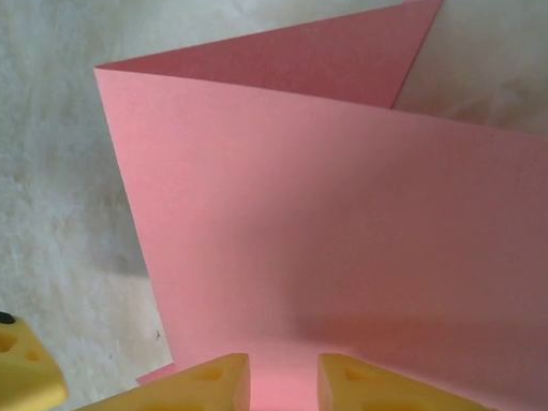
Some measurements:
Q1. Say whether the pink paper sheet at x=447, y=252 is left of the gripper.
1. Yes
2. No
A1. 2.

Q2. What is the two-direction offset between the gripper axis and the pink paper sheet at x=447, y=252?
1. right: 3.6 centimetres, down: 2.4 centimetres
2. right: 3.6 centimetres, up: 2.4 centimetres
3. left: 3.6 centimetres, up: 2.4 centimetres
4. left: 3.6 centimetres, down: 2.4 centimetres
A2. 2.

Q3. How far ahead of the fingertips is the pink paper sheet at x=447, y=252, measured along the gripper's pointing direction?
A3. 1.2 centimetres

